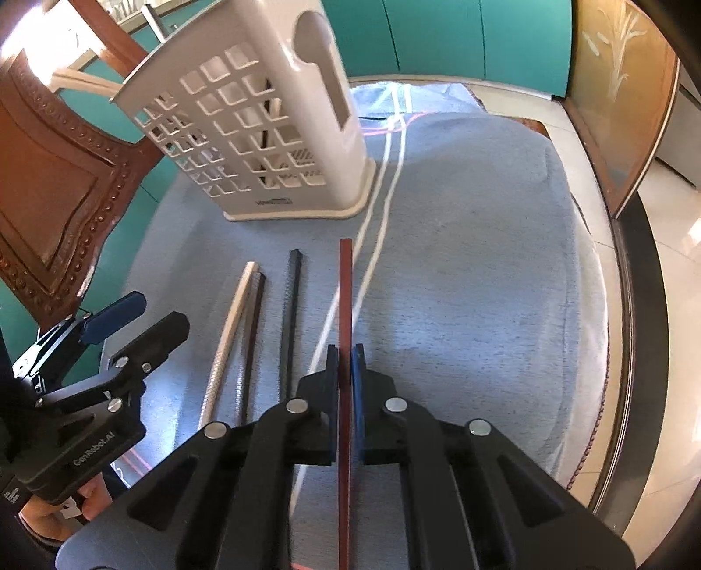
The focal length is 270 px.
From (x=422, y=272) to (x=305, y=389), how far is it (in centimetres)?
8.7

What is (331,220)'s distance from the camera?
0.581ft

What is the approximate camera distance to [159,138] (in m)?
0.129

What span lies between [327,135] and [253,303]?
10.8 cm

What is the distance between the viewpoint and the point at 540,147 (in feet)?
0.435

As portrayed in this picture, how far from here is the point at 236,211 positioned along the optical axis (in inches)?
8.02

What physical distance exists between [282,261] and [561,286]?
6.73 inches

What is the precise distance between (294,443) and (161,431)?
15.7 centimetres

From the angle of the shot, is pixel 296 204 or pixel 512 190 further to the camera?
pixel 296 204

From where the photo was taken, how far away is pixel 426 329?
0.419 feet

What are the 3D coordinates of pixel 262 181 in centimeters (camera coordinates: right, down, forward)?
(-5.5, -6.8, 16.3)

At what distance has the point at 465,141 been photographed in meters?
0.160

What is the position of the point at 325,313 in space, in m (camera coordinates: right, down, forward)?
(-0.012, 0.015, 0.149)

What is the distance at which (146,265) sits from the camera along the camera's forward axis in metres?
0.216

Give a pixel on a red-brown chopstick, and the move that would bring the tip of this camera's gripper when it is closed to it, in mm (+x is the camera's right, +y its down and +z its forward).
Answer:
[345, 298], offset (-1, -30, 2)

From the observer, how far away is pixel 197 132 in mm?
123

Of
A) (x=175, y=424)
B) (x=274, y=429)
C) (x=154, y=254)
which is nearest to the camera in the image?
(x=274, y=429)

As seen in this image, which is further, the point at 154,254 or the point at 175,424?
the point at 154,254
